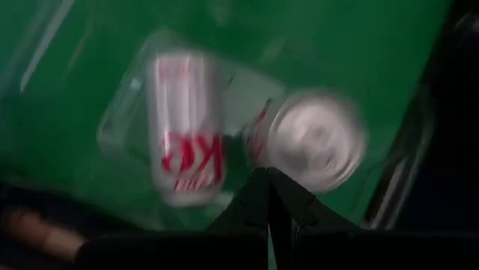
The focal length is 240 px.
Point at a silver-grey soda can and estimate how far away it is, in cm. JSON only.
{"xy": [183, 79], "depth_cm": 19.7}
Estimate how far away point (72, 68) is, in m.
0.250
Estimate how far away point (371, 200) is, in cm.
28.6
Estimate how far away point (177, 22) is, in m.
0.265
